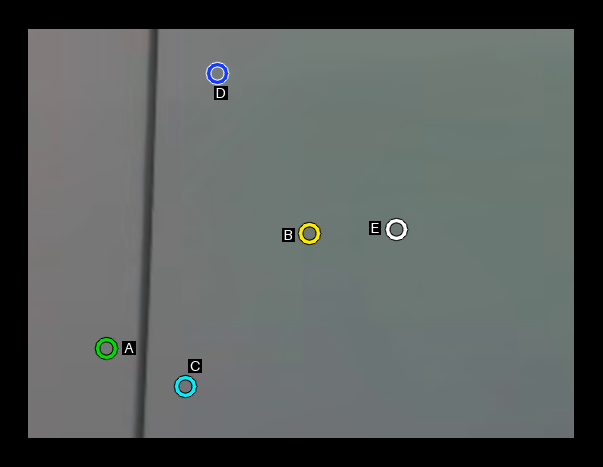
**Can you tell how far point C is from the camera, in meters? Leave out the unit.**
0.439

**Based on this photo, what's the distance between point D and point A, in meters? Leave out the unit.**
0.117

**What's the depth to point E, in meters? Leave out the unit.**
0.422

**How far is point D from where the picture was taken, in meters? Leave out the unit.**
0.467

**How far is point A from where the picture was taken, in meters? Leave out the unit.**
0.455

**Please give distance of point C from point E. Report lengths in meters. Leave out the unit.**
0.099

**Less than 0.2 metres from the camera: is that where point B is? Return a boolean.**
False

